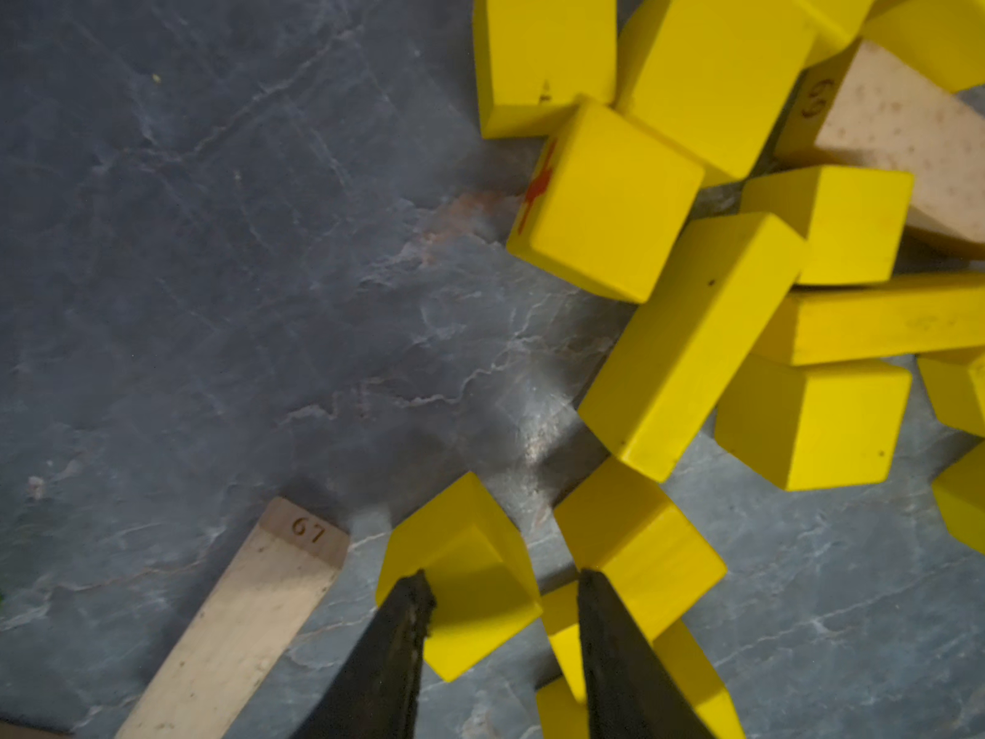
<question>what correction lines the end effector up with the yellow cube at (459, 540)? horizontal and vertical
Give it in m. A rough figure will do. Return JSON. Positive means right and down.</question>
<answer>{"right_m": -0.01, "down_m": -0.01}</answer>
